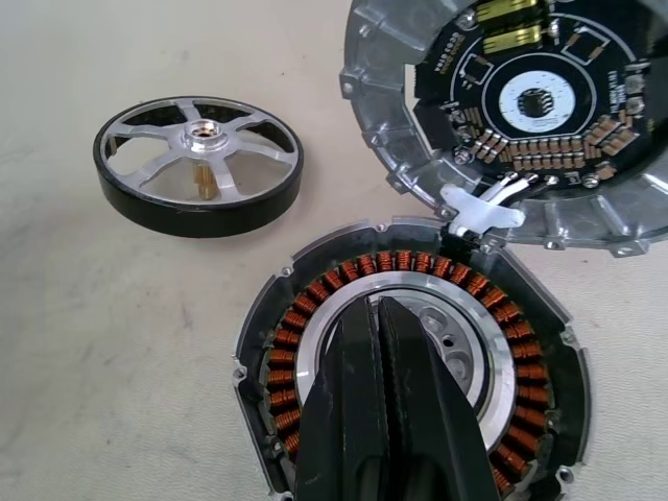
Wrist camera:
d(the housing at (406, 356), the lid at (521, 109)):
6.4 centimetres
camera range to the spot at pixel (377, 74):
10.3 centimetres
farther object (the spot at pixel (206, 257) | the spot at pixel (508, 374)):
the spot at pixel (206, 257)
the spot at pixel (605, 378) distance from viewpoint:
12.7 centimetres
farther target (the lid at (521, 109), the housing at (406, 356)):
the lid
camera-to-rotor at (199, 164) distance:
15.9 centimetres
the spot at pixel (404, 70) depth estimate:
10.0 centimetres
